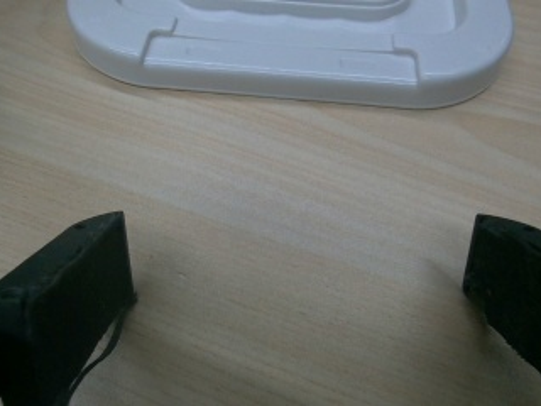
Depth to point (x=190, y=307), please. Give it in millimetres. Answer in JSON.
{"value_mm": 96}
What distance is point (x=440, y=22) from the camera at? Give it in millimetres. Answer in JSON.
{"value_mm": 144}
Could you estimate how far point (x=190, y=210) is from the camera? Give it in millimetres. Answer in JSON.
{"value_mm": 109}
distance point (x=190, y=210) and point (x=518, y=388)
Give it in millimetres. Answer in JSON.
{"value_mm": 96}
What's the camera depth reading for point (x=387, y=362)? Give it in millimetres. Answer in JSON.
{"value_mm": 91}
From the camera's point of view, is point (x=430, y=254) more than 60 millimeters away? Answer in JSON.
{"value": true}
need distance point (x=190, y=307) to point (x=440, y=22)
Give it in millimetres. Answer in JSON.
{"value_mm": 140}
how far away is point (x=518, y=388) from the camera in this shot
Give it in millimetres. Answer in JSON.
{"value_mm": 89}
